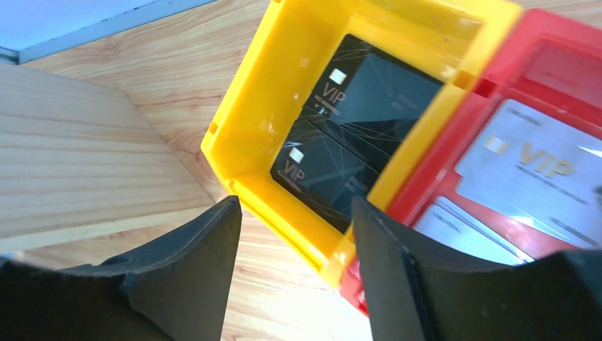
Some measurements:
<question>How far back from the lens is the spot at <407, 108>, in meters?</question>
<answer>0.212 m</answer>
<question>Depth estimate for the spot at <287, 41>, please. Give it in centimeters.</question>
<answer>19.5 cm</answer>
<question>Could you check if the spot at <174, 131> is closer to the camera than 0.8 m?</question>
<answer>yep</answer>
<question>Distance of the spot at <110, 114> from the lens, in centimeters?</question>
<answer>31.0 cm</answer>
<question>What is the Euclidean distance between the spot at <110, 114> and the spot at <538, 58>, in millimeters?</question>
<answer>348 mm</answer>
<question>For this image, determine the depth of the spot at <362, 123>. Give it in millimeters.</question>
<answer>227 mm</answer>
